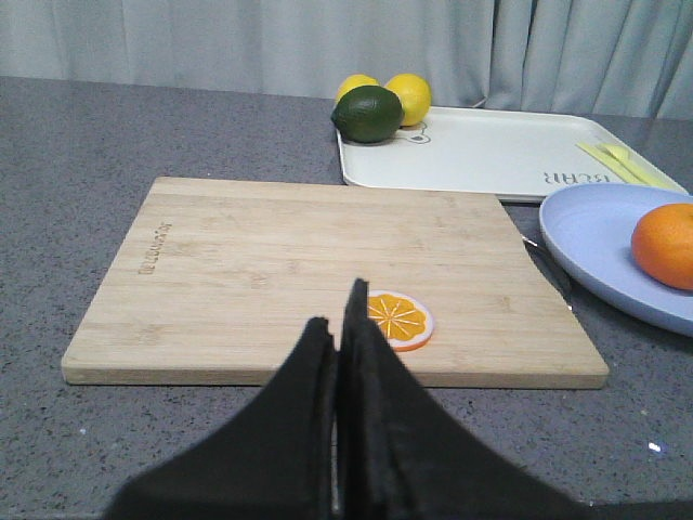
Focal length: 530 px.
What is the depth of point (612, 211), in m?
0.539
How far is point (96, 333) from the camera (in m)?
0.323
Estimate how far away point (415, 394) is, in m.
0.087
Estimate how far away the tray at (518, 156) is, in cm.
63.1
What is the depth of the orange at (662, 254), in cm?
44.6
